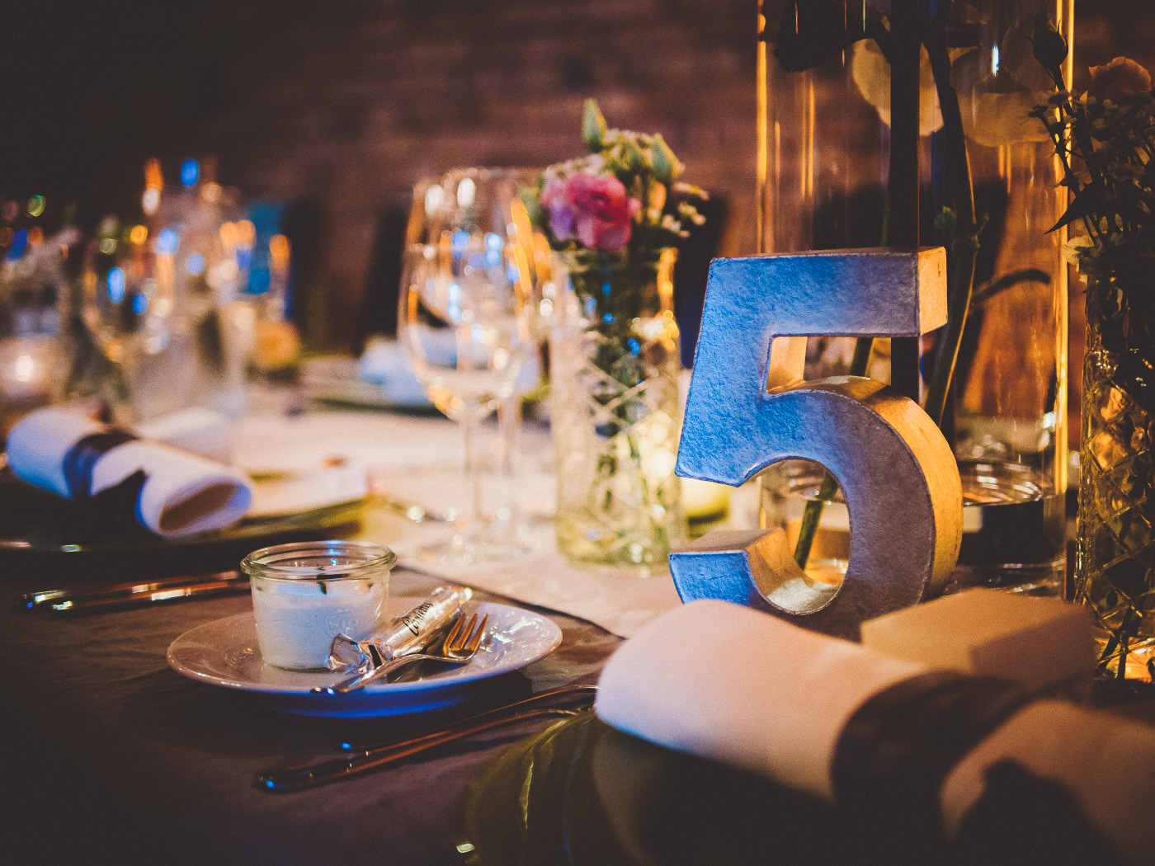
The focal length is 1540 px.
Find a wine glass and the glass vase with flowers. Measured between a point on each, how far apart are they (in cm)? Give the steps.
Wine glass: at (467, 325), depth ≈ 85.6 cm
Glass vase with flowers: at (615, 345), depth ≈ 79.1 cm
Difference across the image ≈ 8.2 cm
Depth difference = 85.6 − 79.1 = 6.5 cm
Distance = √(difference across the image² + depth difference²) = √(8.2² + 6.5²) = 10.5 cm
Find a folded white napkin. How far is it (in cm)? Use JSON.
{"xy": [118, 458], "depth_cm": 82.0}
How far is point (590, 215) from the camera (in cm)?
74.5
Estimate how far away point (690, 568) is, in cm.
63.0
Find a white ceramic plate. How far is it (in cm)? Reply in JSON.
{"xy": [377, 698], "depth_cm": 57.0}
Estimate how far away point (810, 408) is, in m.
0.607
